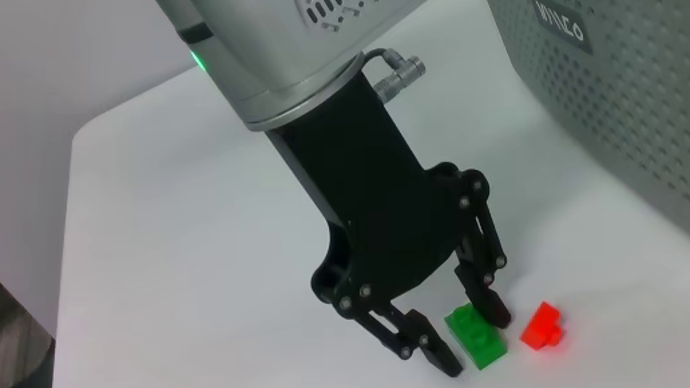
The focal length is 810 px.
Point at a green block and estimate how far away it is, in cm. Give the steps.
Location: (475, 335)
Opposite edges: (459, 309), (495, 361)
Size in the image = √((495 - 459)² + (361 - 309)²) = 63 px
Physical size ≈ 3.2 cm
Distance = focal length · physical size / size in the image = 810 · 3.2 / 63 = 41.1 cm
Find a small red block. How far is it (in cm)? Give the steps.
Location: (543, 332)
Opposite edges: (533, 349), (558, 312)
Size in the image = √((558 - 533)² + (349 - 312)²) = 45 px
Physical size ≈ 2.0 cm
Distance = focal length · physical size / size in the image = 810 · 2.0 / 45 = 36.0 cm
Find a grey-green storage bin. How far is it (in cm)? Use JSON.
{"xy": [671, 56], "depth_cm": 30.2}
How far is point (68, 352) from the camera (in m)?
0.508
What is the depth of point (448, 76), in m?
0.587
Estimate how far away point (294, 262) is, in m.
0.489
